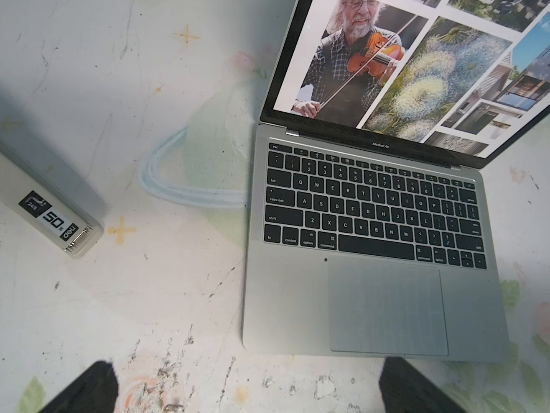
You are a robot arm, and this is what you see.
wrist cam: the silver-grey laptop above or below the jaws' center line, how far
up: 9.9 cm

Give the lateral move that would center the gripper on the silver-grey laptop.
right: 16.6 cm

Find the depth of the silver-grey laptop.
approximately 23.6 cm

